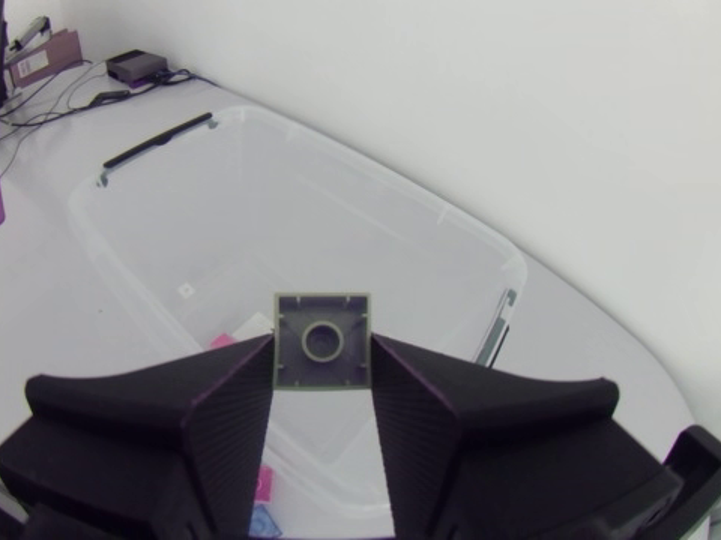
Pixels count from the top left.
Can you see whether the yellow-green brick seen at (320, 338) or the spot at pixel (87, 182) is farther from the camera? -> the spot at pixel (87, 182)
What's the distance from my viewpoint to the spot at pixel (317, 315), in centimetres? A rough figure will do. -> 11 cm
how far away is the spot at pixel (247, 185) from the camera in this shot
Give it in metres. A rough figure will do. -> 0.33 m
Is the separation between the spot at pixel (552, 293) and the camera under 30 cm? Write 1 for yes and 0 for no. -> 0
